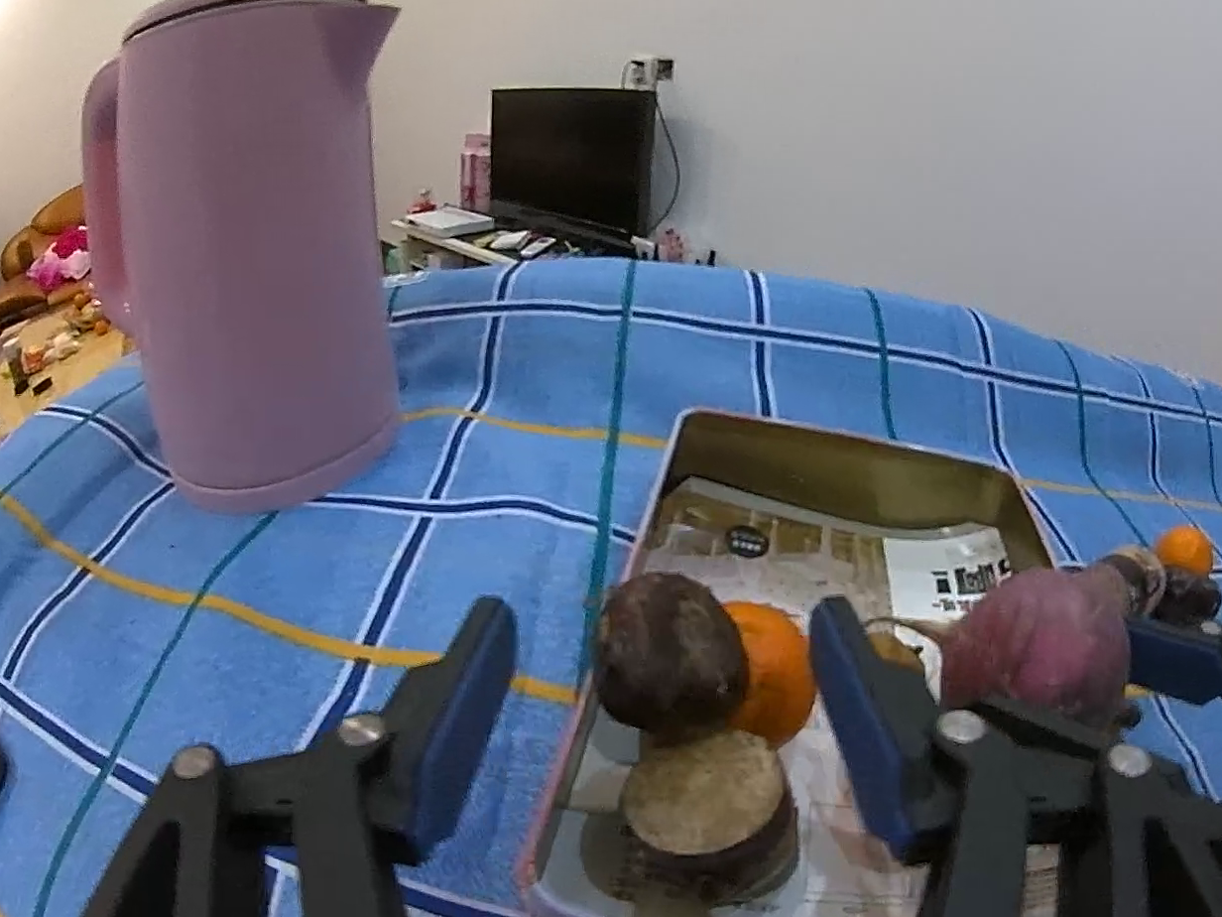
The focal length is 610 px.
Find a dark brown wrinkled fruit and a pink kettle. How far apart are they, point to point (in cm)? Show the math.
Dark brown wrinkled fruit: pixel (669, 653), depth ≈ 12.5 cm
Pink kettle: pixel (228, 169), depth ≈ 16.6 cm
Gap in the image plane ≈ 22.3 cm
Depth gap = 16.6 - 12.5 = 4.1 cm
Straight-line distance = √(gap in the image plane² + depth gap²) = √(22.3² + 4.1²) = 22.7 cm
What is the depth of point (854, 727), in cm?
8.6
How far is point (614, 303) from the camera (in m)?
0.346
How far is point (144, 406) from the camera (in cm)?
25.4
